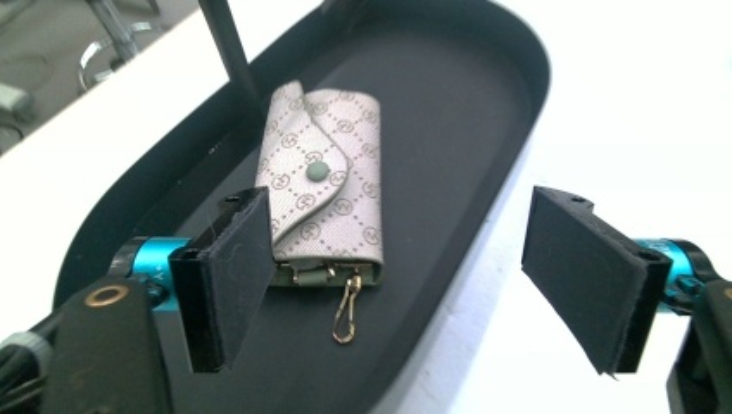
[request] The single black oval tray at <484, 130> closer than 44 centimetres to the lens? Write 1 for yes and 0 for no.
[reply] 1
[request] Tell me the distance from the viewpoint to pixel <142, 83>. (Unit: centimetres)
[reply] 26.8 centimetres.
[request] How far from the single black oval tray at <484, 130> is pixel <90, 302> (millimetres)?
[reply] Somewhere around 210 millimetres.
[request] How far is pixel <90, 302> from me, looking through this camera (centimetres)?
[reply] Roughly 6.2 centimetres.
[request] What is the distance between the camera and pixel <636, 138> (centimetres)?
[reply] Somewhere near 22.3 centimetres.
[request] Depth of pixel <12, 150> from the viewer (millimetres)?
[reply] I'd estimate 233 millimetres.
